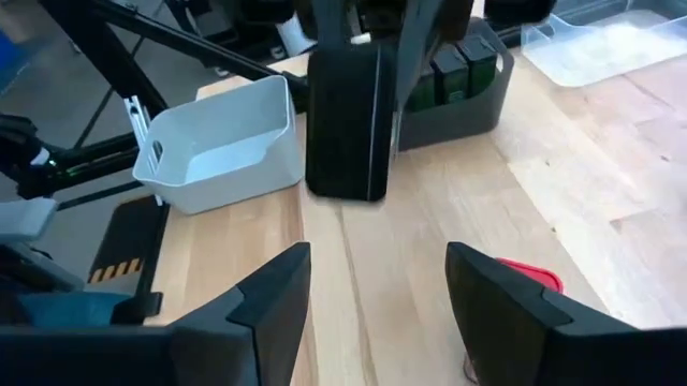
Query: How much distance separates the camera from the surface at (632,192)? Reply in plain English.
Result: That's 32.0 centimetres.
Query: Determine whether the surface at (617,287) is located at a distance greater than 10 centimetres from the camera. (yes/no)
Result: Yes
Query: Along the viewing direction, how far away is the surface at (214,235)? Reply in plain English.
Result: The camera is 41.5 centimetres from the surface at (214,235).
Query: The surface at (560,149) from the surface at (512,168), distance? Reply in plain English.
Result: Somewhere around 5.6 centimetres.
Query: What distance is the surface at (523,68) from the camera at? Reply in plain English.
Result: 47.4 centimetres from the camera.
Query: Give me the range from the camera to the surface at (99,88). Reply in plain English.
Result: 284.1 centimetres or so.
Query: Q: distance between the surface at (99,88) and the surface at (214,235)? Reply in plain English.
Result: Straight line: 320.3 centimetres.
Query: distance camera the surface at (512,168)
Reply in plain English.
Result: Its depth is about 37.1 centimetres.
